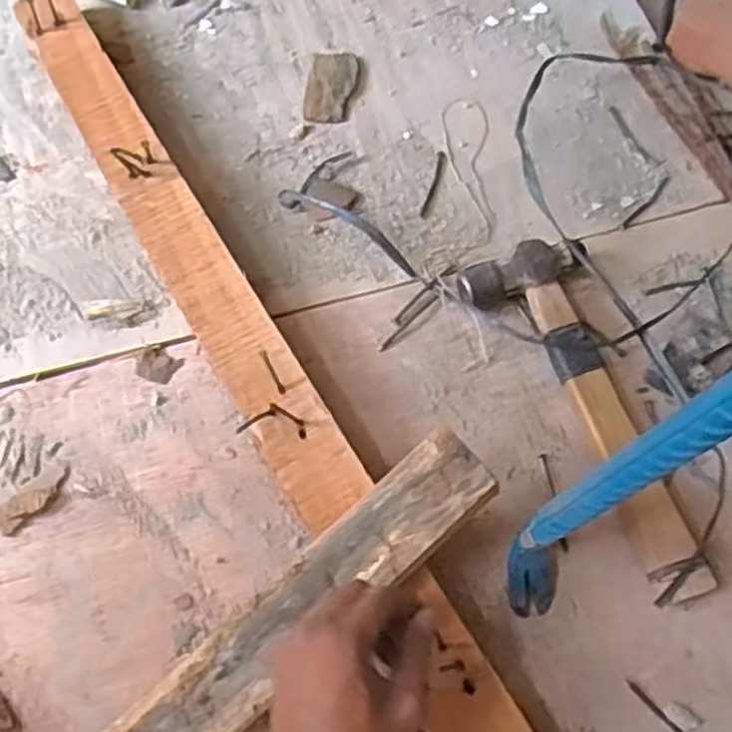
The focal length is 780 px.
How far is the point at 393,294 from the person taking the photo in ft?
2.191

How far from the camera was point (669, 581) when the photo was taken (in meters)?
0.542

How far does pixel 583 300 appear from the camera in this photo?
668 millimetres

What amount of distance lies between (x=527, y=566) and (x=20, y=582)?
369 mm

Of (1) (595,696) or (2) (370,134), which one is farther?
(2) (370,134)

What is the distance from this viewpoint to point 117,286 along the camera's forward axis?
2.207 feet

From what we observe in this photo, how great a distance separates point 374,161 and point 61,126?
0.997ft

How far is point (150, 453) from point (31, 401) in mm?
109

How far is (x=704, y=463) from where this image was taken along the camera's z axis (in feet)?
1.975

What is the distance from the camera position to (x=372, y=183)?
714mm

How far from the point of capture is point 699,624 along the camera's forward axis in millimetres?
557

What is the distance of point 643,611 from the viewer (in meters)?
0.559

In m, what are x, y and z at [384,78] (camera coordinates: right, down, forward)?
(0.018, -0.282, 0.765)

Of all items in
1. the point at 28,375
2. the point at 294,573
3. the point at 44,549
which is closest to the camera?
the point at 294,573

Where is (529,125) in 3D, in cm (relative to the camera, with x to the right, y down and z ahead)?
(15.4, -22.8, 73.8)

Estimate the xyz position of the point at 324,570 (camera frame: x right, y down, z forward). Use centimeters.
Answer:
(-2.7, 13.4, 51.0)

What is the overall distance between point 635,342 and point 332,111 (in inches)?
13.98

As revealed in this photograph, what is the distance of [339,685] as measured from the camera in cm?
41.0

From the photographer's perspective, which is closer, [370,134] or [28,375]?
[28,375]

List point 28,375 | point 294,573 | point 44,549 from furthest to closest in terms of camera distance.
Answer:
point 28,375, point 44,549, point 294,573

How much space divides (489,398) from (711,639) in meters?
0.235
